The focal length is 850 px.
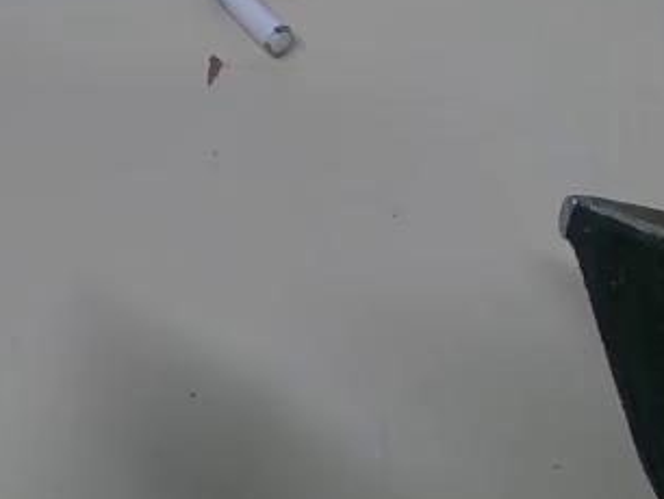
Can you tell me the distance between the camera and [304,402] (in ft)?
0.410

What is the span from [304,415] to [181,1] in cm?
8.8

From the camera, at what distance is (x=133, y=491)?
119mm

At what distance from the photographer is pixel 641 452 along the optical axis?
0.309 ft

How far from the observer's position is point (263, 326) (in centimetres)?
13.1

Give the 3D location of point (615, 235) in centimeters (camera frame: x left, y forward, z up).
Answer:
(-3.0, 9.8, 0.2)

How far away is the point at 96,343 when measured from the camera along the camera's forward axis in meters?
0.129

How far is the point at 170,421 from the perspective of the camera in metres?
0.125

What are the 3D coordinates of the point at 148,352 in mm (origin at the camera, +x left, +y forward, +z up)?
(28, 129, -16)

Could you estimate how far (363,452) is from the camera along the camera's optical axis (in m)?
0.119

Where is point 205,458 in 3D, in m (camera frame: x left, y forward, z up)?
(0.018, 0.123, -0.029)

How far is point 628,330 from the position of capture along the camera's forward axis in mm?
96

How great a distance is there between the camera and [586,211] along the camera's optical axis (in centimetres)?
10.4
